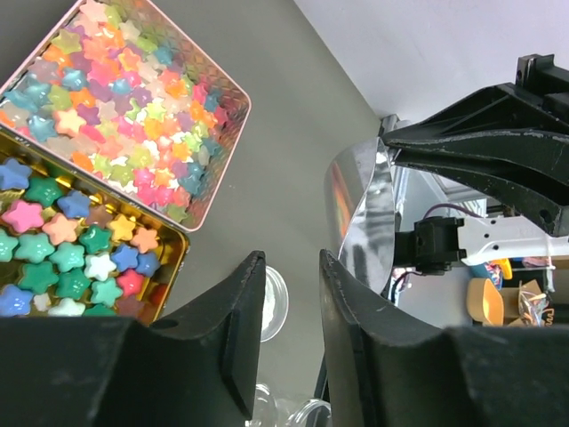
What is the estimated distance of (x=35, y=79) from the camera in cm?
27.2

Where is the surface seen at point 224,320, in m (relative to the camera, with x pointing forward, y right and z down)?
(0.075, -0.014, 0.023)

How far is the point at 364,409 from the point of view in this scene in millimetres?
61

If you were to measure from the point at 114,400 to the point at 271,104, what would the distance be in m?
0.479

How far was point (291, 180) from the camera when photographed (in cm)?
48.8

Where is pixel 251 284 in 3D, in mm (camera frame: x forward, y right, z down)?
(103, -11, 21)

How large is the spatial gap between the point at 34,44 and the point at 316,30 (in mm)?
436

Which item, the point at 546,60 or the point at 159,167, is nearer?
the point at 546,60

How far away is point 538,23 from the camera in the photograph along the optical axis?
0.520 meters

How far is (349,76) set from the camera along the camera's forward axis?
68.5 centimetres

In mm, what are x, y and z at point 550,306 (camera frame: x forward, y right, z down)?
(2910, 2218, 782)

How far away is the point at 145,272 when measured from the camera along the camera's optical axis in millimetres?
311

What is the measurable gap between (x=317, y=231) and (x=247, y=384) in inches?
16.82

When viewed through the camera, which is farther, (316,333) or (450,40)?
(450,40)

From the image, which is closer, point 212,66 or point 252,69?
point 212,66

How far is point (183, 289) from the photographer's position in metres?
0.348

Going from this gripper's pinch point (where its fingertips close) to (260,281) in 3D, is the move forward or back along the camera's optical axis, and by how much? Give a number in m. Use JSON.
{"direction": "back", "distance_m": 0.029}

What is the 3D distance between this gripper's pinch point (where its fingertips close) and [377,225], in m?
0.072

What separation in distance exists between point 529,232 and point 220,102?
0.428 meters

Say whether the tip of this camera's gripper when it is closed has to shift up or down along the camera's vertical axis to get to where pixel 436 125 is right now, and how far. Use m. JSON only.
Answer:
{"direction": "up", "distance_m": 0.080}

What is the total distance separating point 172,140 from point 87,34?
114 mm

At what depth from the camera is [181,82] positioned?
369 millimetres

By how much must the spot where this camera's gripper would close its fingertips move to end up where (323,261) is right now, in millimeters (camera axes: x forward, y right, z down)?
(-22, 12, -2)

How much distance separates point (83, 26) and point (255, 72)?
214 millimetres

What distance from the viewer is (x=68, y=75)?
28.9 cm

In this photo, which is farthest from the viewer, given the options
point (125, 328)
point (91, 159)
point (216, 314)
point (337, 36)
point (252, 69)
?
point (337, 36)

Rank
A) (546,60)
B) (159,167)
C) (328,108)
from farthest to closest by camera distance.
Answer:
(328,108) > (159,167) > (546,60)
